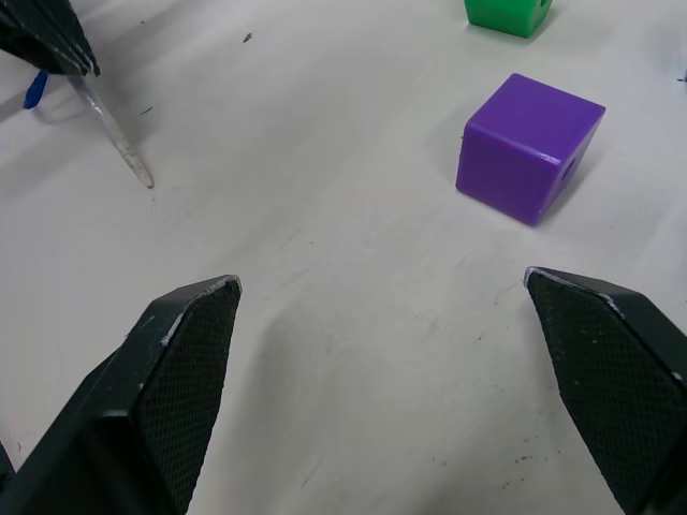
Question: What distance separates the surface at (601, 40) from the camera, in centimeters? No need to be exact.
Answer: 17 centimeters, roughly.

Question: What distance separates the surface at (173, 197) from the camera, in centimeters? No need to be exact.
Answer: 15 centimeters, roughly.

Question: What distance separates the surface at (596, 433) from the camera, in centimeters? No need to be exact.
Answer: 7 centimeters, roughly.

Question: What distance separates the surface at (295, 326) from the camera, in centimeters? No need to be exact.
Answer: 12 centimeters, roughly.

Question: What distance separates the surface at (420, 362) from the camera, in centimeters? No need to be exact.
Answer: 11 centimeters, roughly.

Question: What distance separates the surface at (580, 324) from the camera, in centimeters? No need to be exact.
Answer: 8 centimeters, roughly.

